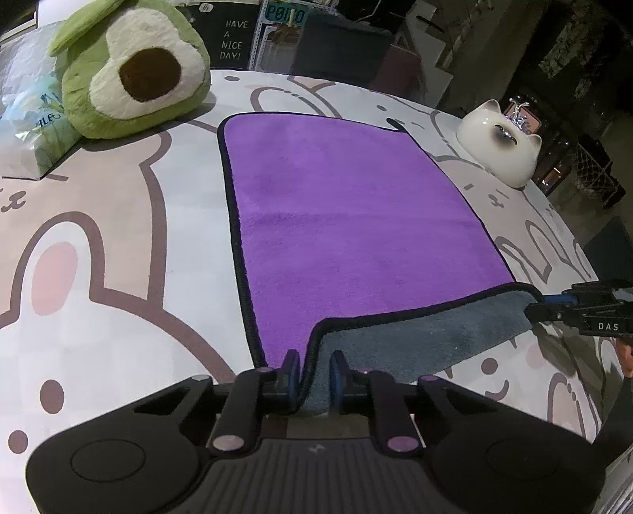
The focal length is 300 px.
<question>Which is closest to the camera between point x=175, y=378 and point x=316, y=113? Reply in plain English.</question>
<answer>Point x=175, y=378 sits closer.</answer>
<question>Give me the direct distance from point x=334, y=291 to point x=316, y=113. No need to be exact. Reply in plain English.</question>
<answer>The distance is about 29 centimeters.</answer>
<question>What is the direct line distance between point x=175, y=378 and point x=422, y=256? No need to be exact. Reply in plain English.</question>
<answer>It's about 22 centimeters.</answer>
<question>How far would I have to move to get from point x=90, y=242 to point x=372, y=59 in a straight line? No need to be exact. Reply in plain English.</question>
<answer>About 125 centimeters.</answer>
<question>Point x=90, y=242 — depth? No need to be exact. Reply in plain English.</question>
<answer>Approximately 17 centimeters.</answer>
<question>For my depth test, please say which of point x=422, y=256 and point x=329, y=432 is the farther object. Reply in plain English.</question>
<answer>My answer is point x=422, y=256.</answer>
